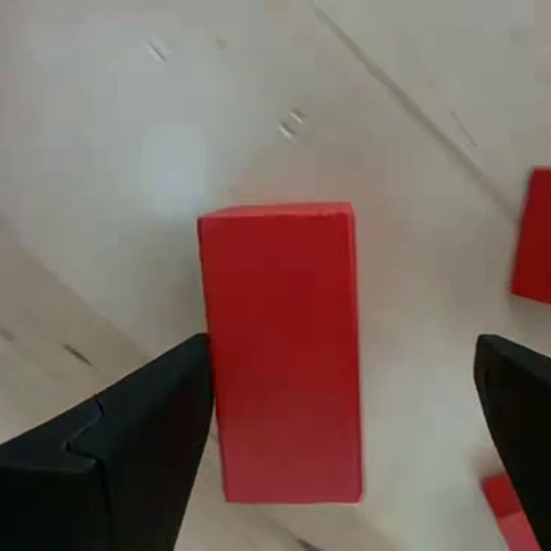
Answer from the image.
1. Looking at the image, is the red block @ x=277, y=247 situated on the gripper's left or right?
left
